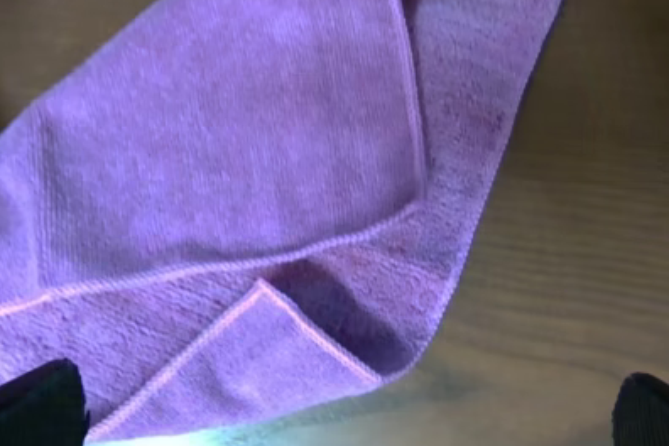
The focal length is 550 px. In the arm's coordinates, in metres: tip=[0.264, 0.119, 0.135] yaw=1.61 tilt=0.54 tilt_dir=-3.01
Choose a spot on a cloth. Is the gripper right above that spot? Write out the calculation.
Cloth: at (200, 233)
Spot straight below the gripper: (365, 328)
Gap right in the picture ≈ -0.072 m
Gap up in the picture ≈ 0.041 m
Picture right, in the arm's axes = (cos(yaw), sin(yaw)) = (cos(1.61), sin(1.61)) = (-0.039, 0.999)
Picture up, in the arm's axes = (-sin(yaw), cos(yaw)) = (-0.999, -0.039)
Move = gap right × picture right + gap up × picture up = -0.072 × (-0.039, 0.999) + 0.041 × (-0.999, -0.039) = (-0.038, -0.074) m
Goal = tip + move = (0.264, 0.119) + (-0.038, -0.074) = (0.226, 0.045) m
Distance to move = √((-0.038)² + (-0.074)²) = 0.083 m
Lined up (within 0.02 m)? 0.083 ≥ 0.02, so no
